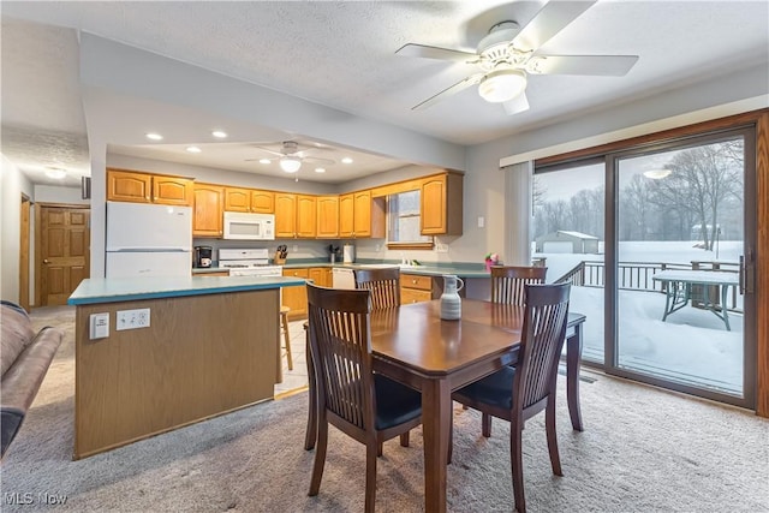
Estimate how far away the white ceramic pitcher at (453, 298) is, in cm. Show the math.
Edge pixels: (453, 275), (449, 321)
Actual span ≈ 27.1 cm
Span in pixels = √((453 − 449)² + (321 − 275)²) = 46 px
Focal length ≈ 340 px
Depth = focal length × actual span ÷ span in pixels = 340 × 27.1 ÷ 46 = 200.3 cm
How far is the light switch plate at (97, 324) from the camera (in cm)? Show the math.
Edge pixels: (99, 313), (99, 339)
Actual span ≈ 14.4 cm
Span in pixels = 339 − 313 = 26 px
Depth = focal length × actual span ÷ span in pixels = 340 × 14.4 ÷ 26 = 188.3 cm
